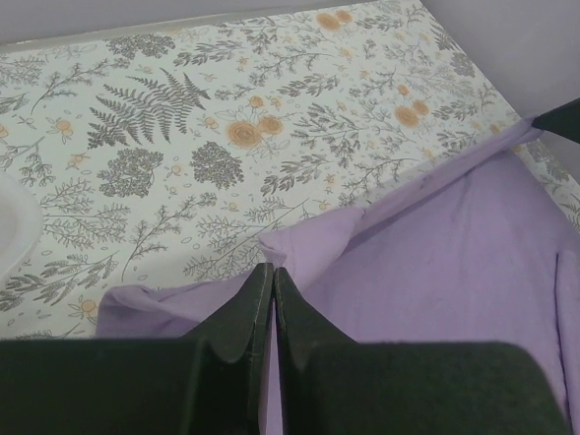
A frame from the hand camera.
Operator: how far the spot at column 224, row 36 from the spot at column 174, row 36
A: 0.8 centimeters B: 1.7 centimeters C: 6.8 centimeters D: 3.4 centimeters
Robot: C
Operator: Tell me how far into the scene the spot at column 115, row 4 sits, measured from the camera.
A: 29.8 centimeters B: 46.6 centimeters C: 12.1 centimeters D: 19.0 centimeters
Robot: B
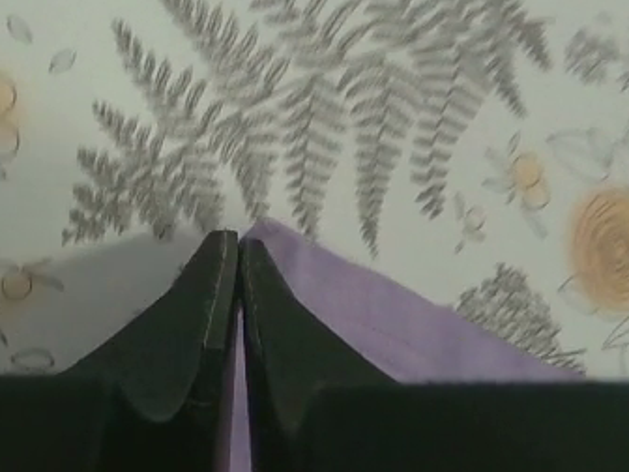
Operator: how far the spot at column 461, row 242 from the spot at column 599, row 266
A: 10.1 centimeters B: 19.3 centimeters C: 36.8 centimeters D: 5.3 centimeters
Robot: D
Operator: Tell me how far into the scene the spot at column 334, row 169 sits, measured from the camera.
A: 43.3 centimeters B: 19.9 centimeters
Robot: B
